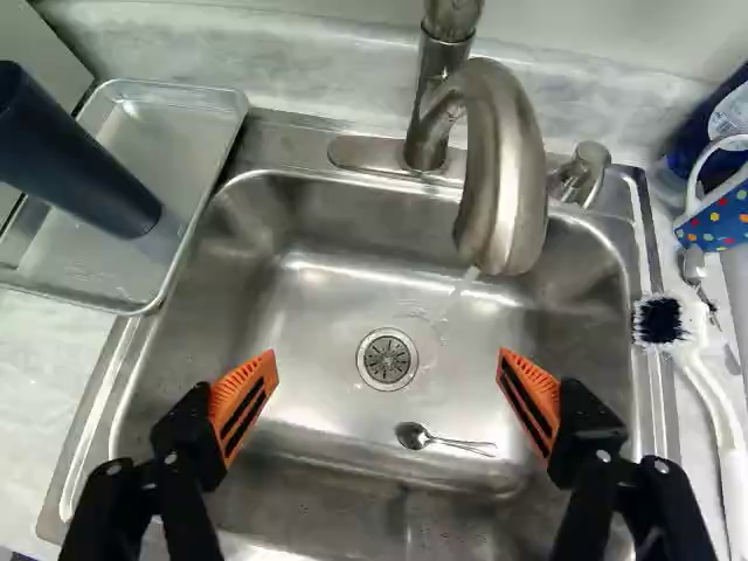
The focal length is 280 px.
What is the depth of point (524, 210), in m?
0.145
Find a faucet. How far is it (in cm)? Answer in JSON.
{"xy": [505, 175], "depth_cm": 14.4}
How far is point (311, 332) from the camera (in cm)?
51.8
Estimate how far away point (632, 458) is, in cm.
29.0
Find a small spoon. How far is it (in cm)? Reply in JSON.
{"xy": [444, 440], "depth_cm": 46.7}
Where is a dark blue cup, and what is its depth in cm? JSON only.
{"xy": [74, 158], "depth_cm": 24.1}
